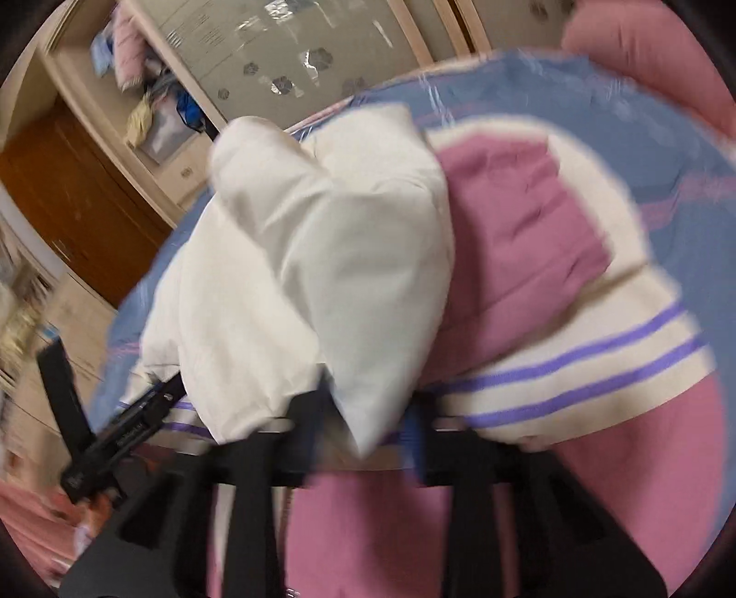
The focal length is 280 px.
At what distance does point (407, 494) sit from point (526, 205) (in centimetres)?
13.9

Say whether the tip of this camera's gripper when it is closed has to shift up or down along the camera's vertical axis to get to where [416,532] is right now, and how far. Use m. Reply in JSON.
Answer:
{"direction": "down", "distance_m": 0.058}

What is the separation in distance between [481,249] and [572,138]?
26.4 cm

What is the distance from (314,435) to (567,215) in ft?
0.456

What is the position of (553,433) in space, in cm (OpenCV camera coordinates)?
(7.7, 5.4, 8.7)

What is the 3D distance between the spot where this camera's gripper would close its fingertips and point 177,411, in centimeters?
18.0

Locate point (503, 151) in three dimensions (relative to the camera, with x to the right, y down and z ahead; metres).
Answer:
(0.079, -0.085, 0.131)

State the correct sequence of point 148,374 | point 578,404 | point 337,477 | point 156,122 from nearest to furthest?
point 578,404 < point 337,477 < point 148,374 < point 156,122

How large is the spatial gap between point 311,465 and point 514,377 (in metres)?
0.089

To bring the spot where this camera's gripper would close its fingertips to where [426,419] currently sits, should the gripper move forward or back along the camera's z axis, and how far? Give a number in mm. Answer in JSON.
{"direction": "back", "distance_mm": 50}

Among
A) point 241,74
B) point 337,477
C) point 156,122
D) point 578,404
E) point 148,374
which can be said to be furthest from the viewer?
point 156,122

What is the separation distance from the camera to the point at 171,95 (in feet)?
2.326

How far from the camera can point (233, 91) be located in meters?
0.717

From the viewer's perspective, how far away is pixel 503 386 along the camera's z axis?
10.7 cm

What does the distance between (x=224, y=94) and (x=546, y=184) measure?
107.8 cm

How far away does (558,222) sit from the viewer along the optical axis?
0.106 meters

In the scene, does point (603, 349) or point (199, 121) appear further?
point (199, 121)

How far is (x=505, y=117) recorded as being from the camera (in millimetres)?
292

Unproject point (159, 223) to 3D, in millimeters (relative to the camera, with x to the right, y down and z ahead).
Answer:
(-1606, -607, 1759)

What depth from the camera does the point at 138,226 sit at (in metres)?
1.551

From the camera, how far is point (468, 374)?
118mm

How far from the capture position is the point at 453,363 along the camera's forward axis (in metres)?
0.116

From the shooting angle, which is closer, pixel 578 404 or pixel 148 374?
pixel 578 404

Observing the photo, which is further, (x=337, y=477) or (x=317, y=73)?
(x=317, y=73)

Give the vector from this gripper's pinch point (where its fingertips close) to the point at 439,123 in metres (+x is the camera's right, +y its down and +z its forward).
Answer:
(0.113, -0.303, 0.228)

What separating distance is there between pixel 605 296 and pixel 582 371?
0.039m

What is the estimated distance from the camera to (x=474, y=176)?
0.134 meters
